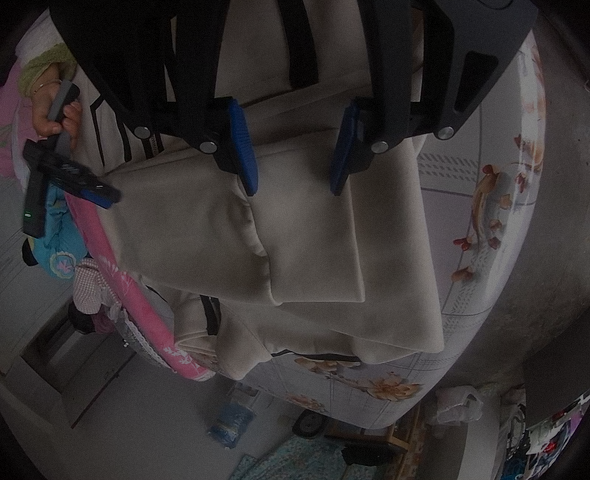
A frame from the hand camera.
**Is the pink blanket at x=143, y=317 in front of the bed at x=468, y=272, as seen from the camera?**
No

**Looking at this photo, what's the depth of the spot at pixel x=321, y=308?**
17.3 cm

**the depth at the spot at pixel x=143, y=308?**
48.0 cm

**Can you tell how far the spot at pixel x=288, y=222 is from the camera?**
13.2 cm

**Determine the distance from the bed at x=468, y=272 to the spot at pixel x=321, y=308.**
11.4 cm

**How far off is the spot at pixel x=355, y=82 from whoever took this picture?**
8.6 cm

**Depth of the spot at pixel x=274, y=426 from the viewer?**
138.1 cm

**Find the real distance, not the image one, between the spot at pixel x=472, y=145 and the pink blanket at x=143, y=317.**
69.3 cm

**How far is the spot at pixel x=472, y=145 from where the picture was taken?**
8.2 cm

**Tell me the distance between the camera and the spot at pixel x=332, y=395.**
31.4 cm

